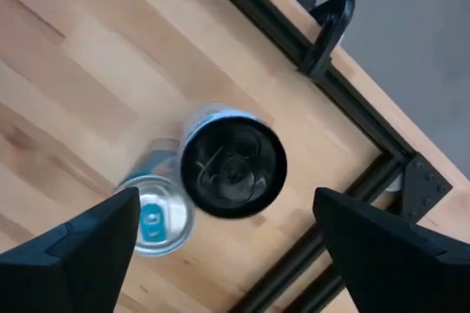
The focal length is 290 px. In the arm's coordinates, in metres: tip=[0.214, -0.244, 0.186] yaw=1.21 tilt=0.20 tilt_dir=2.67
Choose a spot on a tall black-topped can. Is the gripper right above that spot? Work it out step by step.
Tall black-topped can: pixel (232, 168)
Spot straight below the gripper: (227, 180)
Gap right in the picture ≈ 0.003 m
Gap up in the picture ≈ 0.006 m
Picture right, in the arm's axes = (cos(yaw), sin(yaw)) = (cos(1.21), sin(1.21)) = (0.353, 0.936)
Picture up, in the arm's axes = (-sin(yaw), cos(yaw)) = (-0.936, 0.353)
Move = gap right × picture right + gap up × picture up = 0.003 × (0.353, 0.936) + 0.006 × (-0.936, 0.353) = (-0.005, 0.005) m
Goal = tip + move = (0.214, -0.244) + (-0.005, 0.005) = (0.209, -0.239) m
Length of the move = √((-0.005)² + 0.005²) = 0.007 m
Lined up (within 0.02 m)? 0.007 < 0.02, so yes
